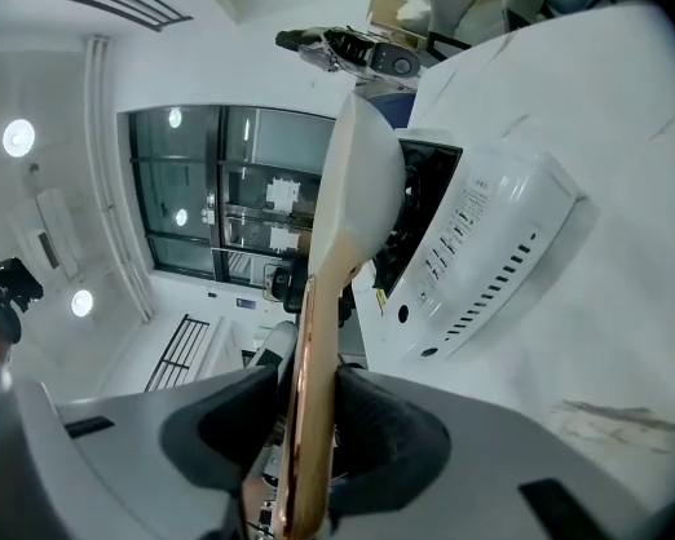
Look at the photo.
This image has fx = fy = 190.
What is the Euclidean distance between the surface at (175, 247) and the stove at (476, 255)? Not visible? Then just say "None".
=> 4.89 metres
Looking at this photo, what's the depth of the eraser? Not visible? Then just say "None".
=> None
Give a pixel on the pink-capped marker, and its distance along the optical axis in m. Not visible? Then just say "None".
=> None
